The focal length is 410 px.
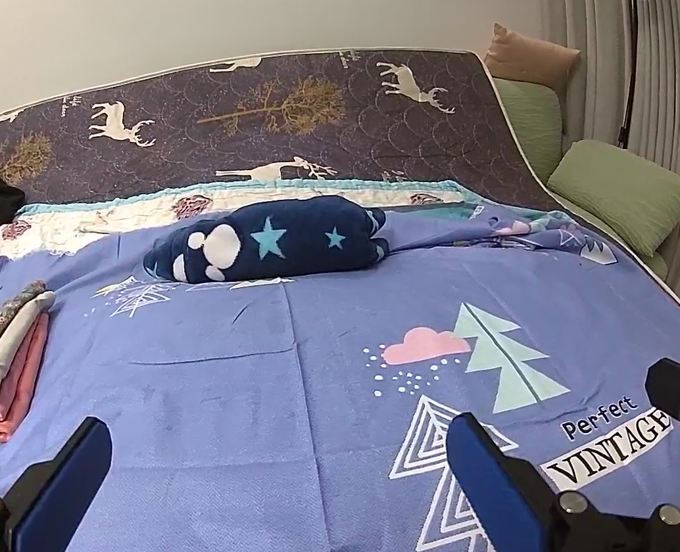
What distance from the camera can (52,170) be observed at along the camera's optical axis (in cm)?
102.7

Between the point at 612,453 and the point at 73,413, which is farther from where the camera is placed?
the point at 73,413

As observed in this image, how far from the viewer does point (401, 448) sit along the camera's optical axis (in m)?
0.282

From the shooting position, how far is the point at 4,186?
3.015 feet

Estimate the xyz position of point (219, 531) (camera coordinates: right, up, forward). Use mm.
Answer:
(-73, -164, 213)

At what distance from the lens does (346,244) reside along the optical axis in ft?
1.766

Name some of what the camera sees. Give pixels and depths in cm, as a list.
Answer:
- blue bedspread (261, 469): 26.0 cm
- navy star-print rolled blanket (267, 249): 56.0 cm

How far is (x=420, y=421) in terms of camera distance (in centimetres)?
30.6

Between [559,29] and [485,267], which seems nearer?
[485,267]

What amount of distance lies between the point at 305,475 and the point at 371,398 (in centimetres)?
9.3

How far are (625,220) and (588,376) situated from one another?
3.018ft

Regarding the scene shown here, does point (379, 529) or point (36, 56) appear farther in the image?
point (36, 56)

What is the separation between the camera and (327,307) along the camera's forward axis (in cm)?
45.4

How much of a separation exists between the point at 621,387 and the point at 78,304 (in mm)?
764

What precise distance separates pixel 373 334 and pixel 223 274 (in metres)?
0.275

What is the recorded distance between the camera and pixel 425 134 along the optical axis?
1.221m

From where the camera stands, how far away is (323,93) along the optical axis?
1217 mm

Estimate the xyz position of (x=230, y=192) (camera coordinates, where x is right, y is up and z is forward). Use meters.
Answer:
(-0.255, 0.200, 0.926)
